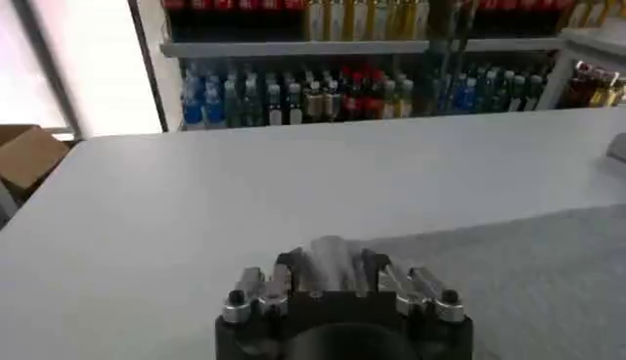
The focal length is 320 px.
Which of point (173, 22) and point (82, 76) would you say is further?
point (82, 76)

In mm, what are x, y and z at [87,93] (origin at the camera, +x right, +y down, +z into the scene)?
(-1151, -462, 1627)

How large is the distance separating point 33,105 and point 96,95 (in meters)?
0.318

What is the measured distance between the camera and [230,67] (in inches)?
41.76

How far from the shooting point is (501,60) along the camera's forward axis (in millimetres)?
1244

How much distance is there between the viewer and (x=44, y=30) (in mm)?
1428

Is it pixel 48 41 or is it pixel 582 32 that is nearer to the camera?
pixel 582 32

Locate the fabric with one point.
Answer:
[331, 262]

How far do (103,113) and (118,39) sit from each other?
16.36 inches

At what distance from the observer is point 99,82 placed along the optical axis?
1607 mm

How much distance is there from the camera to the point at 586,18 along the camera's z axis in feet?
3.314

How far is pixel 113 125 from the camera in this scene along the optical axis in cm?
174.3

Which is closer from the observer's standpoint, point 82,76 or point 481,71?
point 481,71

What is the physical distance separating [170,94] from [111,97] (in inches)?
24.33

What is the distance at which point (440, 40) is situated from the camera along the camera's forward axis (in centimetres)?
108.5

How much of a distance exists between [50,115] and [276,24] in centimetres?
142.4

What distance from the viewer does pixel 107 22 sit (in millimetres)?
1462

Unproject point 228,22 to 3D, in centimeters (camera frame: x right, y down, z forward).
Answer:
(-26.2, -49.7, 98.4)
